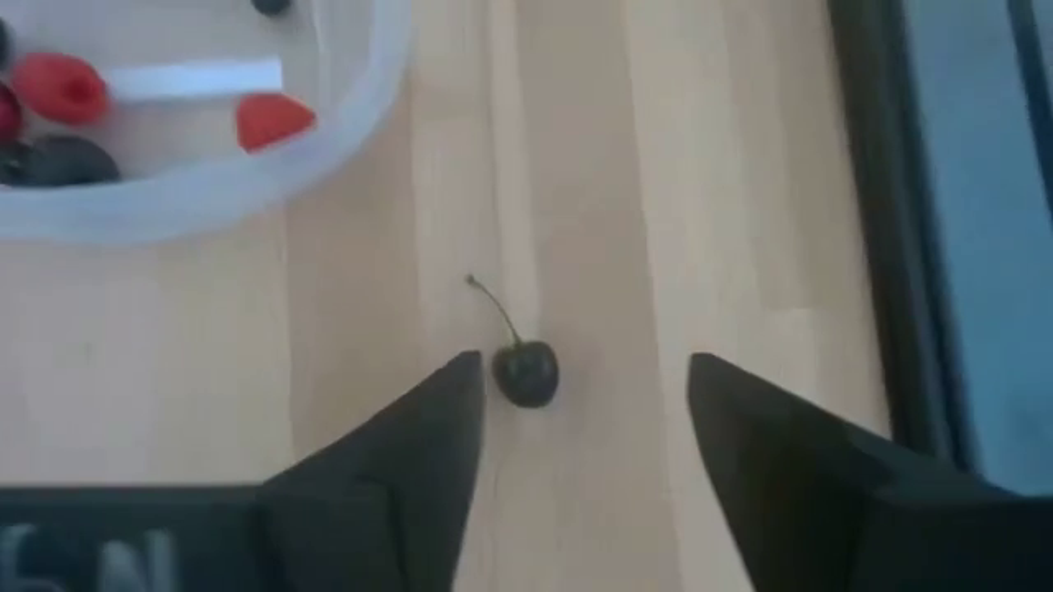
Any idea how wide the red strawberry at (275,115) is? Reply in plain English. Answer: Side to side, the width of the red strawberry at (275,115) is about 2.3cm.
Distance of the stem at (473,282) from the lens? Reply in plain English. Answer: The distance from the camera to the stem at (473,282) is 21.2cm.
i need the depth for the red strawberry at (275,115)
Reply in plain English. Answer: As far as I can tell, the red strawberry at (275,115) is 19.0cm from the camera.
